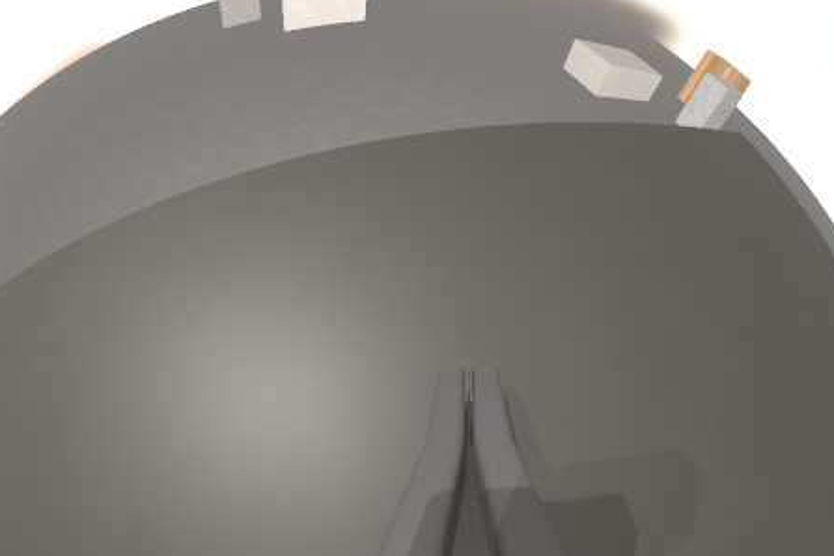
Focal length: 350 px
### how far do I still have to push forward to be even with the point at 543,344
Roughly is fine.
3 cm

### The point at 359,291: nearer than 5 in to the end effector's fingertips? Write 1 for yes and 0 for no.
1

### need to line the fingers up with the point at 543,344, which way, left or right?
right

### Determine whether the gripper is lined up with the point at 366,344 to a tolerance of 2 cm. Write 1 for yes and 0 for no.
0

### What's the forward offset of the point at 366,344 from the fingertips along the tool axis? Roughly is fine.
2 cm

